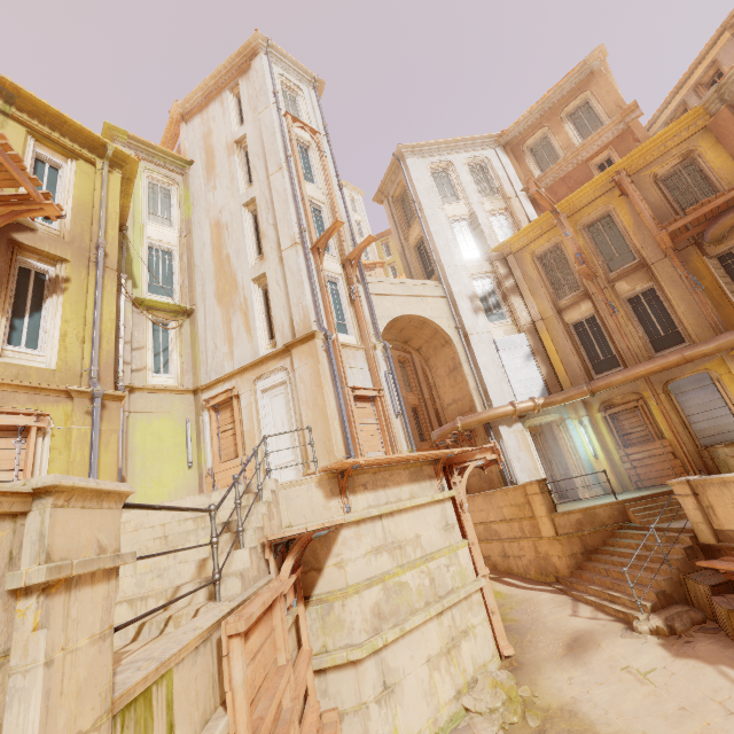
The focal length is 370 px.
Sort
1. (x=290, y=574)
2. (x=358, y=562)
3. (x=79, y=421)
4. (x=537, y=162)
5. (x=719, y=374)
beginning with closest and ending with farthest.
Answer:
(x=290, y=574), (x=358, y=562), (x=79, y=421), (x=719, y=374), (x=537, y=162)

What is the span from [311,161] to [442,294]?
8877 mm

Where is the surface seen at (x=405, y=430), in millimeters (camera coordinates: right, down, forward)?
(1346, 2230, 12859)

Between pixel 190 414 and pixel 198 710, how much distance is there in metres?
12.0

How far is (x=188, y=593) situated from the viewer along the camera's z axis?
3.23 meters

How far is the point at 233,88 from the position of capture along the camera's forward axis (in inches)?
729

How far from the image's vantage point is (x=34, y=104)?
33.5 ft

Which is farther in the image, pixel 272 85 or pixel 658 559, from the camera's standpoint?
pixel 272 85

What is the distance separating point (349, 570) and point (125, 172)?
1415 cm

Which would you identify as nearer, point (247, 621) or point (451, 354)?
point (247, 621)

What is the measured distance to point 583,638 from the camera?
8789 millimetres

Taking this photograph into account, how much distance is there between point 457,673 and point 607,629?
4.02 meters

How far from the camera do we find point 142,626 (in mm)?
3713

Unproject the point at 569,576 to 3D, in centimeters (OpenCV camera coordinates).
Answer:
(666, 688, 1207)

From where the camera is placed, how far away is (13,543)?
1598 millimetres

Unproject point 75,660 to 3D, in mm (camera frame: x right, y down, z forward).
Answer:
(-1334, 1339, 1677)

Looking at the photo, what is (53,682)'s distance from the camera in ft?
5.07

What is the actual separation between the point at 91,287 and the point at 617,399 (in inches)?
736

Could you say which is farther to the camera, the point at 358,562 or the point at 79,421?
the point at 79,421

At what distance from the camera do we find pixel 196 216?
17.1m

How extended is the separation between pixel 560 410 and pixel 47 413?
17280 mm

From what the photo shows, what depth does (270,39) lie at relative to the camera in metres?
17.6

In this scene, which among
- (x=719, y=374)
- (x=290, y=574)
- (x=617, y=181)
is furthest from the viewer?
(x=617, y=181)
